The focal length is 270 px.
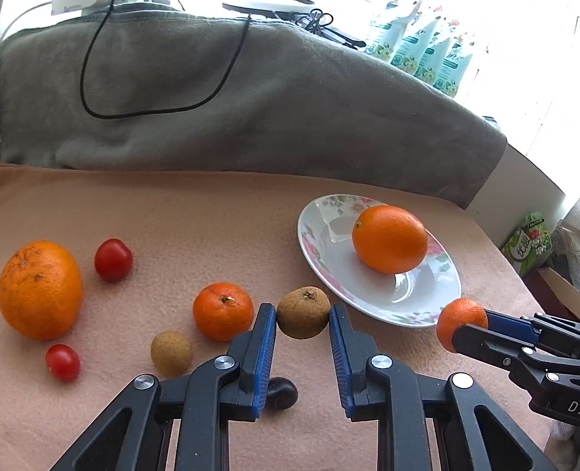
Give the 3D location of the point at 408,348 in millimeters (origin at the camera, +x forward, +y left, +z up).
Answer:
(196, -99, -95)

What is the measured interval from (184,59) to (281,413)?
0.999 ft

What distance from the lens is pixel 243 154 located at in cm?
28.7

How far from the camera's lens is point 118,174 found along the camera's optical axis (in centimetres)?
26.5

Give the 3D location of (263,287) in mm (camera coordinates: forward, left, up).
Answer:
(214, 22, -42)

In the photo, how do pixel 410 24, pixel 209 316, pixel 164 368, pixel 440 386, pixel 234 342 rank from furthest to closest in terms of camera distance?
1. pixel 410 24
2. pixel 209 316
3. pixel 164 368
4. pixel 234 342
5. pixel 440 386

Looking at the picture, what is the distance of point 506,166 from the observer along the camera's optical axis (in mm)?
428

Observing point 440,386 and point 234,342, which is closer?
point 440,386

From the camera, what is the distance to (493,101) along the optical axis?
1092 mm

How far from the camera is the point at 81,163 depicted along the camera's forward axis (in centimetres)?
23.6

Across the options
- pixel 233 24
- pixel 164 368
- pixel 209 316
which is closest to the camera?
pixel 164 368

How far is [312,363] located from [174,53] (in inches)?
11.63

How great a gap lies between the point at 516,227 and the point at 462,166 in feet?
1.475

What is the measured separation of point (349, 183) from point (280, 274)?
0.652 ft

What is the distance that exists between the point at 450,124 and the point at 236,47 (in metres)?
0.316

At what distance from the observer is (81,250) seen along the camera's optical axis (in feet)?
0.602

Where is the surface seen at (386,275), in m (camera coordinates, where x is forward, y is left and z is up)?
(0.253, -0.096, -0.040)

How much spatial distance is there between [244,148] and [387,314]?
0.720 ft

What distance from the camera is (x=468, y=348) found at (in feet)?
0.397

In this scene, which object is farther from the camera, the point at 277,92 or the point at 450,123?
the point at 450,123

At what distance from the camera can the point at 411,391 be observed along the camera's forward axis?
60 mm

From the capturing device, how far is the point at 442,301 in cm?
21.8
